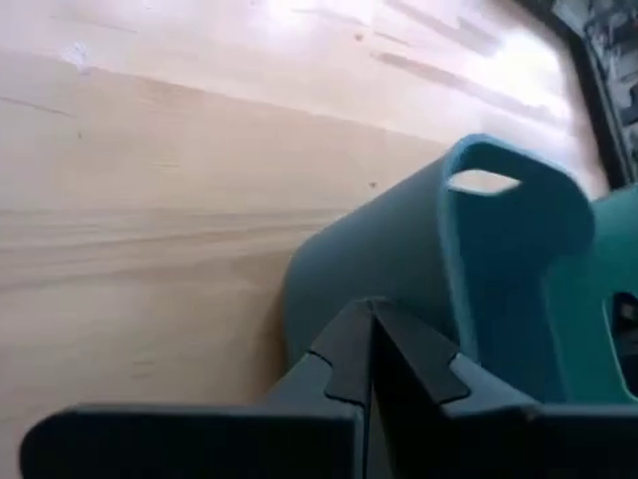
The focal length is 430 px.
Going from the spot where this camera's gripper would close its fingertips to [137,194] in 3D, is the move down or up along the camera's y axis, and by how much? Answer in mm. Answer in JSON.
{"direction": "up", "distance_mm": 35}

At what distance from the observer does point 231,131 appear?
0.178 meters

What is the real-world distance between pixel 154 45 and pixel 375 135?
0.405ft

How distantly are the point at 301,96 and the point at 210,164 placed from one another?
0.067 meters

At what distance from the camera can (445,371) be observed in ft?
0.218

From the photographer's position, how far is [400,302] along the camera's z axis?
0.325ft

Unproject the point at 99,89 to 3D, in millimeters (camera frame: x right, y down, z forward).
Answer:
(-73, -50, 146)

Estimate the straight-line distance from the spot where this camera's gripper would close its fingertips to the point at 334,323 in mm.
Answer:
25

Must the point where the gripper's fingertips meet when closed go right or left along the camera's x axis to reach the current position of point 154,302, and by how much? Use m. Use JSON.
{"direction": "left", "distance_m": 0.068}

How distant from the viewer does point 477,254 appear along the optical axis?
0.669ft

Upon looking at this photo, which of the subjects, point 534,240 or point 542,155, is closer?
point 534,240

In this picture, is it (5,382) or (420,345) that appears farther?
(5,382)

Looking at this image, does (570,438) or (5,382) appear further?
(5,382)

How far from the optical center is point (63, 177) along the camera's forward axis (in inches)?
5.22

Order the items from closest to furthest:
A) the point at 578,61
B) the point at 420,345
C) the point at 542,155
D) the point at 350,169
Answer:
the point at 420,345
the point at 350,169
the point at 542,155
the point at 578,61

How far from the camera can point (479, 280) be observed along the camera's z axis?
8.36 inches

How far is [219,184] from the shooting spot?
169mm

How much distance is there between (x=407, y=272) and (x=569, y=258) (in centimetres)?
13.3

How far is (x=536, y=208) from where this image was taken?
0.181 metres

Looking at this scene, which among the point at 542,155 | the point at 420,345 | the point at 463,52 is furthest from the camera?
the point at 542,155

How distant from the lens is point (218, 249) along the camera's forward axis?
0.162 m

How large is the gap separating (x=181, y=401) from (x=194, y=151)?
0.089m

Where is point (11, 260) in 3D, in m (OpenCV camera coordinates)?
(-0.084, 0.006, 0.119)

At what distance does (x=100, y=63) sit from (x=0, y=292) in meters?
0.081

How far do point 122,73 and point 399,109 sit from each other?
0.543 feet

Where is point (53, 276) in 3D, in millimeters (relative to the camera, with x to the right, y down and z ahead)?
(-76, 10, 125)

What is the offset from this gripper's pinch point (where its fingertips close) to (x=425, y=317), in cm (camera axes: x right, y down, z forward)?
(0.9, -0.3, -1.7)
